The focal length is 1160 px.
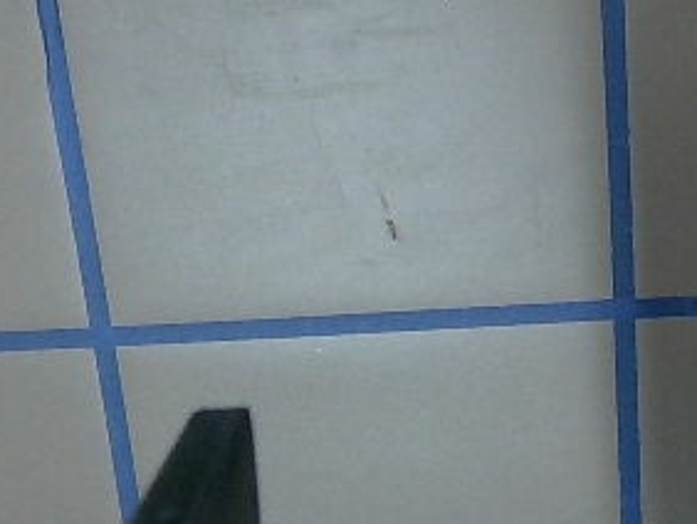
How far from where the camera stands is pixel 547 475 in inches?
21.85

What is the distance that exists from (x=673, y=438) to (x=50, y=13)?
33.8 cm

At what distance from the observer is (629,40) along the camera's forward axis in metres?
0.474

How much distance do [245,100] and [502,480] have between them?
0.216 m

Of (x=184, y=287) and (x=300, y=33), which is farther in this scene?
(x=184, y=287)

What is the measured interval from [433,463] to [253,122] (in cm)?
18.3

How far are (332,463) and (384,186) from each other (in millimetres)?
141

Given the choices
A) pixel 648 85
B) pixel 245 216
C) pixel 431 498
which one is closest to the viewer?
pixel 648 85

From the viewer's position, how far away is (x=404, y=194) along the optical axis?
1.689 ft

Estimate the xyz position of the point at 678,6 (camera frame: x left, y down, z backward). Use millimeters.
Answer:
(-137, -107, -465)

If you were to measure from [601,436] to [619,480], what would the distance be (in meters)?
0.025

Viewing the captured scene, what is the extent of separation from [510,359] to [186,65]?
196 mm

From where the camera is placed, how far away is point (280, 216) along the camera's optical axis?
0.527 metres

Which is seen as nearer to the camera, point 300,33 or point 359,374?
point 300,33

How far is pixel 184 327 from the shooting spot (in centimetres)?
55.5

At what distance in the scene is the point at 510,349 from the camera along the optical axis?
53.4 centimetres

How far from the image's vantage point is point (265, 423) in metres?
0.567

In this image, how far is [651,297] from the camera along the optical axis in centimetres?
51.4

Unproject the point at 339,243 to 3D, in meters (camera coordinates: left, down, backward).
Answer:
(0.004, -0.009, -0.528)

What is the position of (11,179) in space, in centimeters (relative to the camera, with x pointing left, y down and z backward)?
(14.8, -3.8, -54.1)

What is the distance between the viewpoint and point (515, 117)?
1.620 feet

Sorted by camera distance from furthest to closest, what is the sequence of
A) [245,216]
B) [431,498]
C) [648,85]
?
[431,498]
[245,216]
[648,85]

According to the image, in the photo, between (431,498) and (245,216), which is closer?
(245,216)
